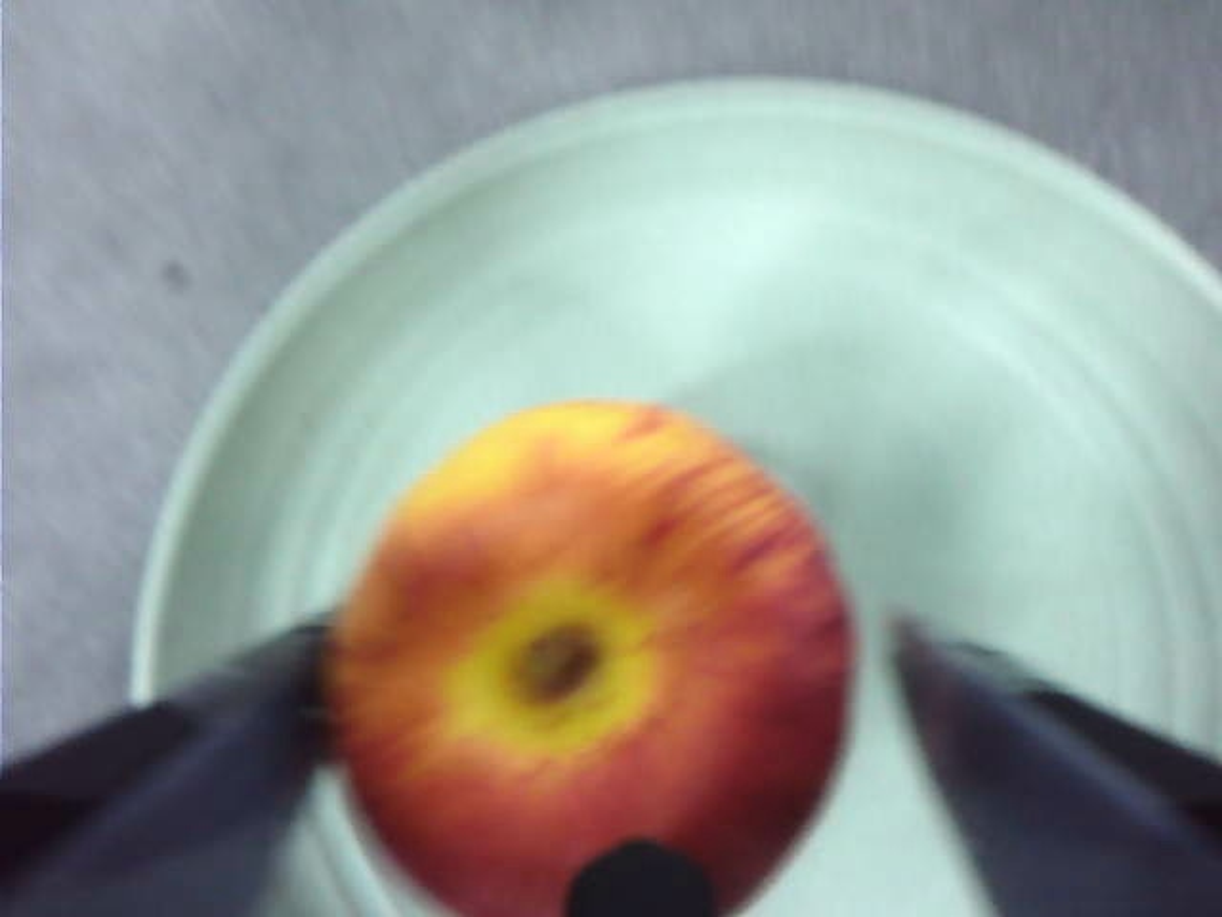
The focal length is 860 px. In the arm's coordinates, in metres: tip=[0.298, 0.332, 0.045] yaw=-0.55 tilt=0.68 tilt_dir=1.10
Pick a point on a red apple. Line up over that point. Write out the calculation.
Red apple: at (590, 650)
Spot straight below the gripper: (625, 622)
Error right in the image ≈ -0.002 m
Error up in the image ≈ -0.007 m
Image right, in the arm's axes = (cos(yaw), sin(yaw)) = (cos(-0.55), sin(-0.55)) = (0.853, -0.523)
Image up, in the arm's axes = (-sin(yaw), cos(yaw)) = (0.523, 0.853)
Move = error right * image right + error up * image up = -0.002 * (0.853, -0.523) + (-0.007) * (0.523, 0.853) = (-0.005, -0.005) m
Target = tip + move = (0.298, 0.332) + (-0.005, -0.005) = (0.293, 0.327) m
Distance to move = sqrt((-0.005)^2 + (-0.005)^2) = 0.007 m
Lined up before the move (within 0.02 m)? 0.007 < 0.02, so yes
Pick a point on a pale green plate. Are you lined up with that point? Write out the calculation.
Pale green plate: at (917, 342)
Spot straight below the gripper: (625, 622)
Error right in the image ≈ 0.056 m
Error up in the image ≈ 0.056 m
Image right, in the arm's axes = (cos(yaw), sin(yaw)) = (cos(-0.55), sin(-0.55)) = (0.853, -0.523)
Image up, in the arm's axes = (-sin(yaw), cos(yaw)) = (0.523, 0.853)
Move = error right * image right + error up * image up = 0.056 * (0.853, -0.523) + 0.056 * (0.523, 0.853) = (0.077, 0.018) m
Target = tip + move = (0.298, 0.332) + (0.077, 0.018) = (0.375, 0.350) m
Distance to move = sqrt(0.077^2 + 0.018^2) = 0.079 m
Lined up (within 0.02 m)? 0.079 >= 0.02, so no
